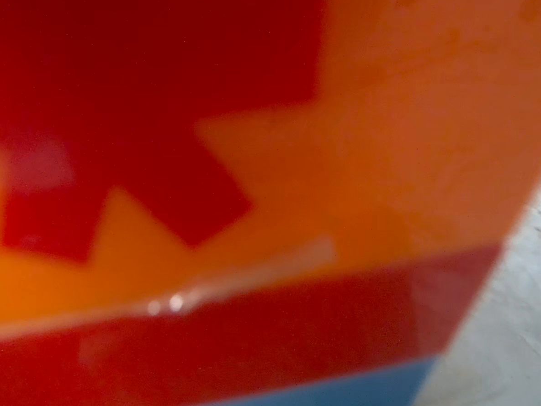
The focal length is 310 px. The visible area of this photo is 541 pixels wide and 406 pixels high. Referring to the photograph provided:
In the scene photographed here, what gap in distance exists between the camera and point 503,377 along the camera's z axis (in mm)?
116

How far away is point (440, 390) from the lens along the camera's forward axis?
11.2 cm

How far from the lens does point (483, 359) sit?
120mm

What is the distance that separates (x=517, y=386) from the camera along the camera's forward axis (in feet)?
0.376

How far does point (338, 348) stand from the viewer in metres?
0.044
